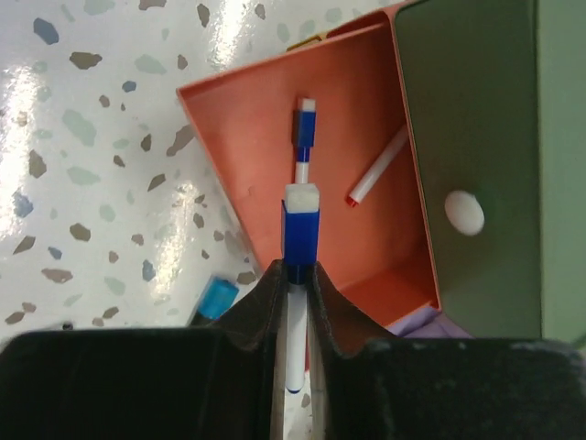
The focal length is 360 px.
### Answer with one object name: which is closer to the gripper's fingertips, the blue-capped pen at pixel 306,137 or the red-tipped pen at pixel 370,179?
blue-capped pen

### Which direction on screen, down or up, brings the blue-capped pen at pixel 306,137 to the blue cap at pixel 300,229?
down

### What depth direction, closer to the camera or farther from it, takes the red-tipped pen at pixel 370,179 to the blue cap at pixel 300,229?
closer

